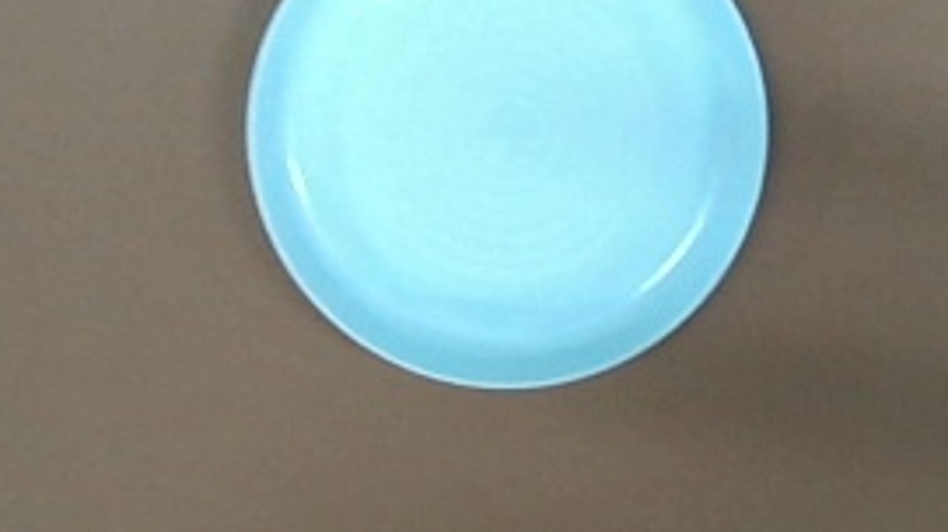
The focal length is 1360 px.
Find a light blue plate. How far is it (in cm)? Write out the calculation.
Location: (505, 141)
Opposite edges: (250, 131), (764, 131)
Apparent span = 764 − 250 = 514 px
Real span ≈ 18.5 cm
Distance from the camera = focal length × real span / apparent span = 1360 × 18.5 / 514 = 48.9 cm
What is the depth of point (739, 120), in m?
0.494
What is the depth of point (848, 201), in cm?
51.6
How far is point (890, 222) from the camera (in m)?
0.518
